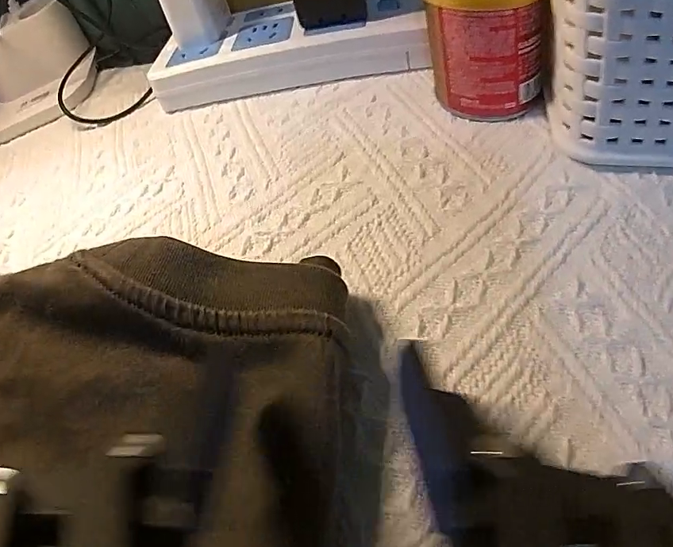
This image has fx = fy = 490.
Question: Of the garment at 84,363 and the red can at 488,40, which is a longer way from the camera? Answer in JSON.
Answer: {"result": "red can"}

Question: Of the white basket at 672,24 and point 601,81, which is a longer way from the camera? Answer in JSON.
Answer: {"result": "point 601,81"}

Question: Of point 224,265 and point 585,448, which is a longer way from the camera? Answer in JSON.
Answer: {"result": "point 224,265"}

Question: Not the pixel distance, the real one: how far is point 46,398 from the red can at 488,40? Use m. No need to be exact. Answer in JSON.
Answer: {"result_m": 0.22}

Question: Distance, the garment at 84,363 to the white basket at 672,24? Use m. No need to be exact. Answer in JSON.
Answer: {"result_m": 0.23}

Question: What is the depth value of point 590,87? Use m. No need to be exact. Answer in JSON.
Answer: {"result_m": 0.15}

